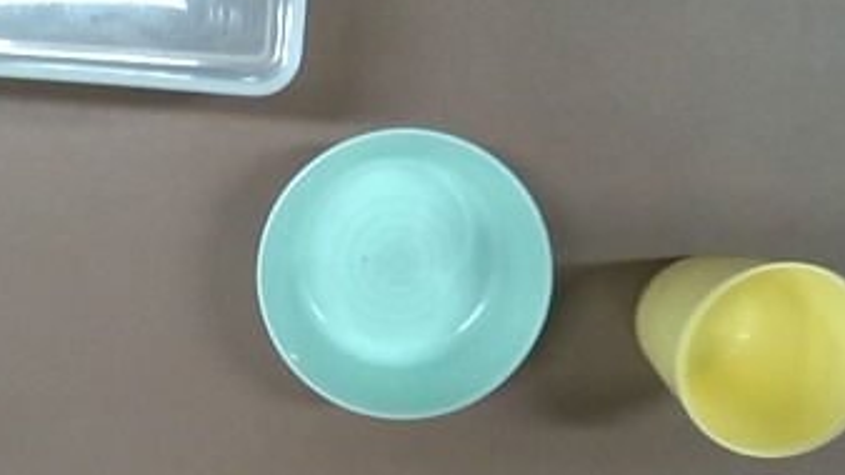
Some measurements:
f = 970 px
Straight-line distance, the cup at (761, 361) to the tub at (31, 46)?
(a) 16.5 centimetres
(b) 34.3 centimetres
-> b
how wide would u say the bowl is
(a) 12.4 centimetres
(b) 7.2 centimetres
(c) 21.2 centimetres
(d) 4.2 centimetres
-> a
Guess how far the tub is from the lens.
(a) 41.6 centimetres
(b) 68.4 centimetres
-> a
